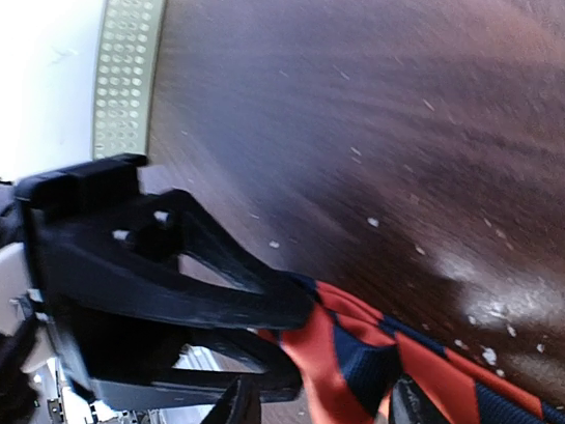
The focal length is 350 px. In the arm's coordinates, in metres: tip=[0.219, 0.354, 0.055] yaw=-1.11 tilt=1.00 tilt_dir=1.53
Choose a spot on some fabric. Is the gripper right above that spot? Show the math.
Fabric: at (351, 350)
Going straight down, the gripper lands at: (335, 386)
Offset right in the image ≈ 0.001 m
Offset up in the image ≈ 0.011 m
Image right, in the arm's axes = (cos(yaw), sin(yaw)) = (cos(-1.11), sin(-1.11)) = (0.445, -0.896)
Image up, in the arm's axes = (-sin(yaw), cos(yaw)) = (0.896, 0.445)
Move = offset right · image right + offset up · image up = 0.001 · (0.445, -0.896) + 0.011 · (0.896, 0.445) = (0.010, 0.004) m
New position = tip + move = (0.219, 0.354) + (0.010, 0.004) = (0.229, 0.358) m
Length of the move = √(0.010² + 0.004²) = 0.011 m
Lined up (within 0.02 m)? 0.011 < 0.02, so yes
